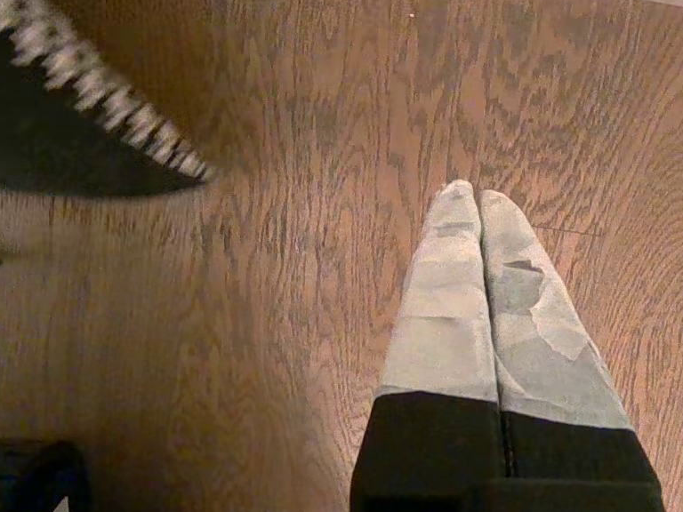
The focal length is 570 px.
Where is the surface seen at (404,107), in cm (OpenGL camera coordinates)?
(5.9, 13.9, -52.5)

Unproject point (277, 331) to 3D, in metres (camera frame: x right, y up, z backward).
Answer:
(-0.061, -0.074, -0.577)

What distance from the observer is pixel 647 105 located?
1.636ft

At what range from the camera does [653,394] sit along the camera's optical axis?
0.552 metres

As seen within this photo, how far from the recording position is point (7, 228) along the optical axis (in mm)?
585

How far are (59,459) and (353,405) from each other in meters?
0.283

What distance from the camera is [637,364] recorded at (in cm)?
54.9

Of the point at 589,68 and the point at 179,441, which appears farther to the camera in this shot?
the point at 179,441

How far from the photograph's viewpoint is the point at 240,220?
0.561m

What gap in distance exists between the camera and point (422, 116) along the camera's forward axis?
0.524 m

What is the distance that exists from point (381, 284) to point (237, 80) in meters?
0.233

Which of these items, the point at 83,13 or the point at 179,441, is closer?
the point at 83,13

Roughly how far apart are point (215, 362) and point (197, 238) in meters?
0.124

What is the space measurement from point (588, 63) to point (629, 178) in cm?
11.6

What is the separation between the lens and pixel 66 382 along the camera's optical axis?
23.98 inches

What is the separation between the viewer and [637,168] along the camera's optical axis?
0.511 m

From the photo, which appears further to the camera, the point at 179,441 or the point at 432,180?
the point at 179,441

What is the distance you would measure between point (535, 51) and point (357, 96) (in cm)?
17.1

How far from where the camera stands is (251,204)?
0.557 m

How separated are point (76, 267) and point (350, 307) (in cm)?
26.7

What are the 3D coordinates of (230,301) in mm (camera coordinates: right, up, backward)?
(-105, -44, -577)
